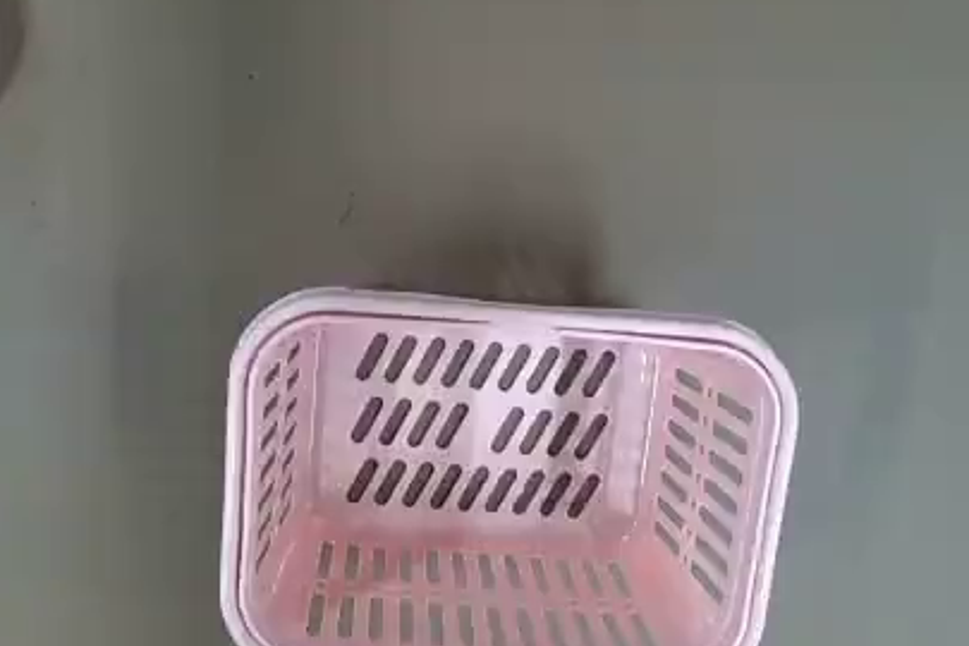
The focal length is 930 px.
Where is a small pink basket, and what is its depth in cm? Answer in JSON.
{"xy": [489, 498], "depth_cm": 61.4}
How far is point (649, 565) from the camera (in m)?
0.576
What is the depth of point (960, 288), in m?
0.587
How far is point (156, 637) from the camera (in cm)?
62.8
